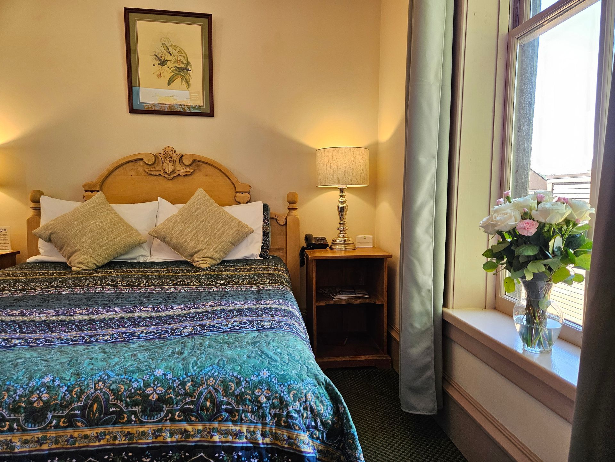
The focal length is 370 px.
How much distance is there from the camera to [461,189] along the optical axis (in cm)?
167

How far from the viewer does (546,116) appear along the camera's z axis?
1440 mm

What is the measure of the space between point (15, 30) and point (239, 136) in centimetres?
170

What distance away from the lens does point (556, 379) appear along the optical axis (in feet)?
3.43

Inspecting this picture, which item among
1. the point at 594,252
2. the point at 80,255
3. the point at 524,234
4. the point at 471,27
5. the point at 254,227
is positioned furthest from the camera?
the point at 254,227

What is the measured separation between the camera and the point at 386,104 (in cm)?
269

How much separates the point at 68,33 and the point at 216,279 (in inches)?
87.8

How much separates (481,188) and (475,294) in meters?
0.49

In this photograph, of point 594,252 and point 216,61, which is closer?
point 594,252

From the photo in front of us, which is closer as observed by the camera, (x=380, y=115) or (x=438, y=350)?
(x=438, y=350)

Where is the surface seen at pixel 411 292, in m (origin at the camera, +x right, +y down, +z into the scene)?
(0.47, 0.28, 1.67)

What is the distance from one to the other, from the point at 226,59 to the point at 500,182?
2128 mm

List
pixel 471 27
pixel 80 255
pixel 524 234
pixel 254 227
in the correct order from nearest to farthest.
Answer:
pixel 524 234 < pixel 471 27 < pixel 80 255 < pixel 254 227

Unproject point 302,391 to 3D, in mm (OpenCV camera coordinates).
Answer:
(-11, 381, 876)

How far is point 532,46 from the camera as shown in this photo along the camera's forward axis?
1.54 metres

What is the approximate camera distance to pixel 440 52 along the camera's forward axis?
163cm

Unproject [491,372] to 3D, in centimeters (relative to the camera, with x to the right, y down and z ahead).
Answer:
(70, 53, 140)

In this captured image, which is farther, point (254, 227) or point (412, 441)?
point (254, 227)

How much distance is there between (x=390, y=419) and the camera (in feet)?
5.95

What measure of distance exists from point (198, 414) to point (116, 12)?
292 cm

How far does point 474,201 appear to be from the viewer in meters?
1.68

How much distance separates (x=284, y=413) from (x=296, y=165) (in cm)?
223

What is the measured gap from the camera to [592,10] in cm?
123
